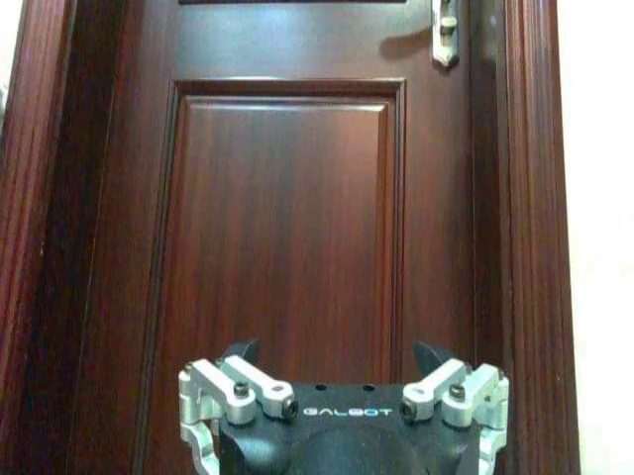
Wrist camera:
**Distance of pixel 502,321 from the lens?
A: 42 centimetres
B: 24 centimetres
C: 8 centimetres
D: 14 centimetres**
A

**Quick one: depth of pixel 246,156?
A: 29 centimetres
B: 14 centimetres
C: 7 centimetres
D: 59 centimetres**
D

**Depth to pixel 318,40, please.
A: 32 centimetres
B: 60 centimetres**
B

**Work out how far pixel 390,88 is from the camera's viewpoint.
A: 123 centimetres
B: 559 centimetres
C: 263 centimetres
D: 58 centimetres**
D

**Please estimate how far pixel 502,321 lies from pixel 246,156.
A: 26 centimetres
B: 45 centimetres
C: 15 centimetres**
B

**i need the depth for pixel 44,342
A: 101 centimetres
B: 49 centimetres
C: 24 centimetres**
B

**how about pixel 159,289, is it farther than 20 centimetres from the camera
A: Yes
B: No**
A

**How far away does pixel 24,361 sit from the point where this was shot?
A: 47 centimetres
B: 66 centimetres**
A

